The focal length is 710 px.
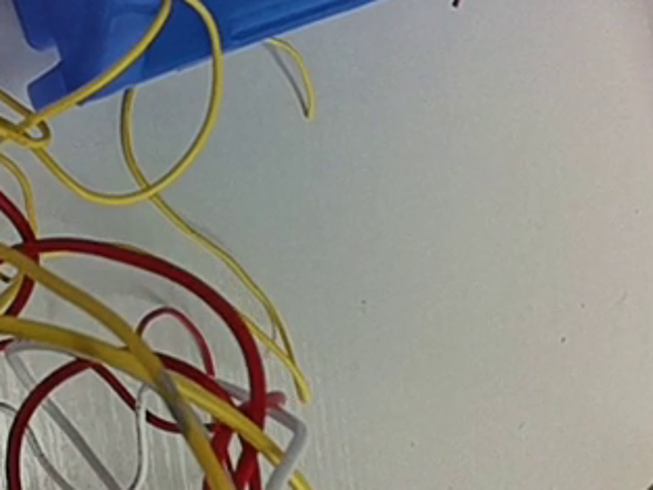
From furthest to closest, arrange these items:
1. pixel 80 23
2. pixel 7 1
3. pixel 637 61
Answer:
pixel 637 61 > pixel 7 1 > pixel 80 23

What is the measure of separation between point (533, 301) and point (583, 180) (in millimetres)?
83

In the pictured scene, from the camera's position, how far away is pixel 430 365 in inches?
11.29

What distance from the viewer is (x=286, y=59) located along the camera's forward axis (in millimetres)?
236

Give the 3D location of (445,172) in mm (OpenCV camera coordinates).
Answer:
(50, -30, 292)

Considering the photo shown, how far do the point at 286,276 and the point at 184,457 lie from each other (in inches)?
2.69

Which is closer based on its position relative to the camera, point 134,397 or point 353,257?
point 134,397

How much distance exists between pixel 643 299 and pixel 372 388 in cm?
25.4

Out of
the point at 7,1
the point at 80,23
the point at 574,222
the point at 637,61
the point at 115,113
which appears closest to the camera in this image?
the point at 80,23

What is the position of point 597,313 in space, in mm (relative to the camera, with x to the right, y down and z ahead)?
(155, 41, 387)

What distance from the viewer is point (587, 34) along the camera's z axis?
385 mm

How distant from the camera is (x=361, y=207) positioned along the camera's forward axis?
0.852 feet

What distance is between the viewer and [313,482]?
0.247 meters

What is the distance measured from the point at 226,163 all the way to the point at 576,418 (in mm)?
262

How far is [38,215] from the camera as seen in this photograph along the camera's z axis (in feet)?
0.597

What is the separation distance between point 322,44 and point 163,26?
113mm

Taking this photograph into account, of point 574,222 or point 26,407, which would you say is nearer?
point 26,407

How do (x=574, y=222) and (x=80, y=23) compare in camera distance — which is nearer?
(x=80, y=23)

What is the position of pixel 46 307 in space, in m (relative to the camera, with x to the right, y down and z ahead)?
(-0.075, 0.018, 0.181)

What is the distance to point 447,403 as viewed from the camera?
295 millimetres

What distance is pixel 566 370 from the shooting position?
1.192 ft

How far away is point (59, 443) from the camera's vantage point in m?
0.183

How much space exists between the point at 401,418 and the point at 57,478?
0.139m
